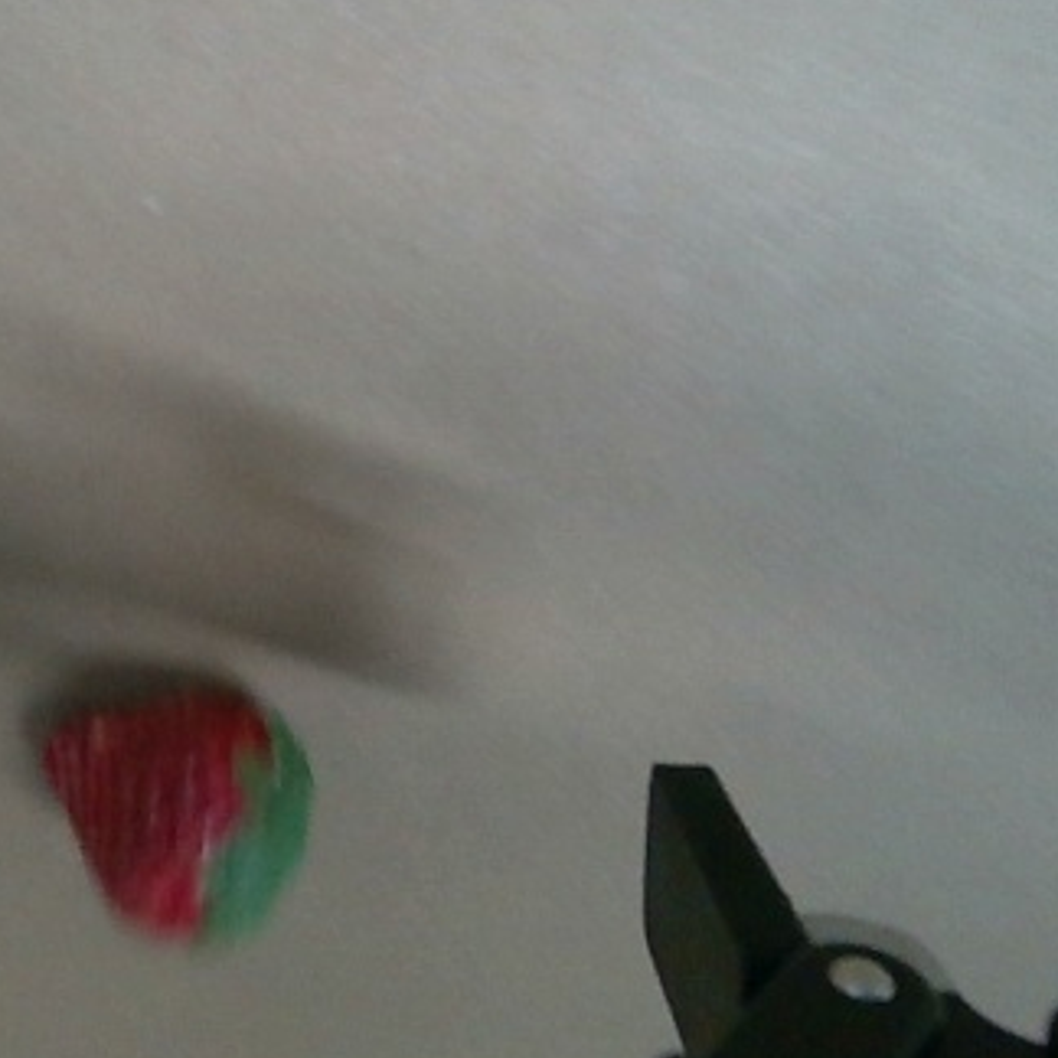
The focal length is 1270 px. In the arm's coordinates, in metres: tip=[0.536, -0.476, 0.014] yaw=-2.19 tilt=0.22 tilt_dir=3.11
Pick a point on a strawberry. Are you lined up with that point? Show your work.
Strawberry: pixel (184, 785)
Where the gripper would land: (274, 809)
Gap right in the image ≈ -0.012 m
Gap up in the image ≈ 0.005 m
Image right, in the arm's axes = (cos(yaw), sin(yaw)) = (cos(-2.19), sin(-2.19)) = (-0.580, -0.814)
Image up, in the arm's axes = (-sin(yaw), cos(yaw)) = (0.814, -0.580)
Move = gap right * image right + gap up * image up = -0.012 * (-0.580, -0.814) + 0.005 * (0.814, -0.580) = (0.011, 0.007) m
Target = tip + move = (0.536, -0.476) + (0.011, 0.007) = (0.547, -0.469) m
Length of the move = sqrt(0.011^2 + 0.007^2) = 0.013 m
Lined up (within 0.02 m)? 0.013 < 0.02, so yes
